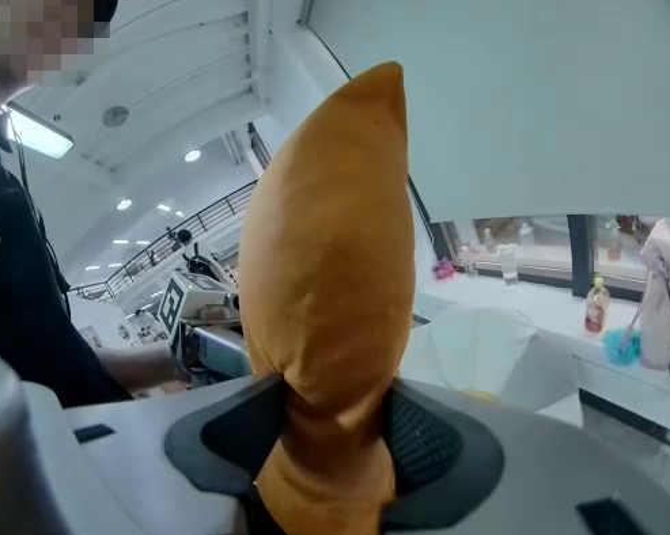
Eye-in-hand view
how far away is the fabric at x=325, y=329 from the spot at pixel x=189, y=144 287.3 centimeters.
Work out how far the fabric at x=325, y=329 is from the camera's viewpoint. 7.8 centimeters.
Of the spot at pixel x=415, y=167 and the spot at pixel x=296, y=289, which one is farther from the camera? The spot at pixel x=415, y=167.
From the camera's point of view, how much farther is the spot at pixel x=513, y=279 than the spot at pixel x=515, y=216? 15.3 centimeters.
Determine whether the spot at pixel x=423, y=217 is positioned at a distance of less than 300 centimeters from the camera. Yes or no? Yes.
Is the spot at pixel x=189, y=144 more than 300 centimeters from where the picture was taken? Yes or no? No.
